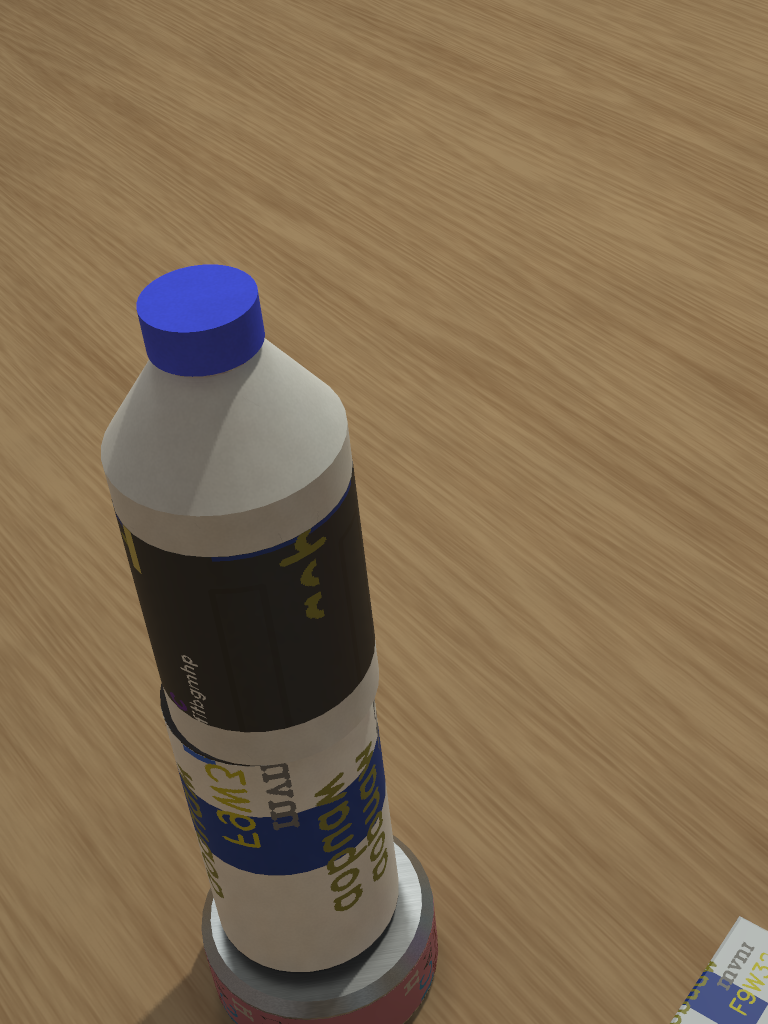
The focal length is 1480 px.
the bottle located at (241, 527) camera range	14.5 inches
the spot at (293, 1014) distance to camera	20.0 inches
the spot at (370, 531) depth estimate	29.0 inches
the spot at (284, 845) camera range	18.2 inches
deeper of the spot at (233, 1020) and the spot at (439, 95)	The spot at (439, 95)
